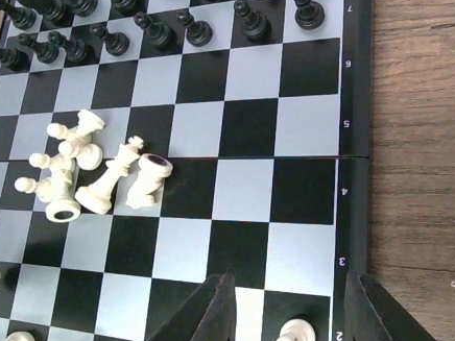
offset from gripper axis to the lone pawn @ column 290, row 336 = right 0.1 cm, then down 6.7 cm
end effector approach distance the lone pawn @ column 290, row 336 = 4.7 cm
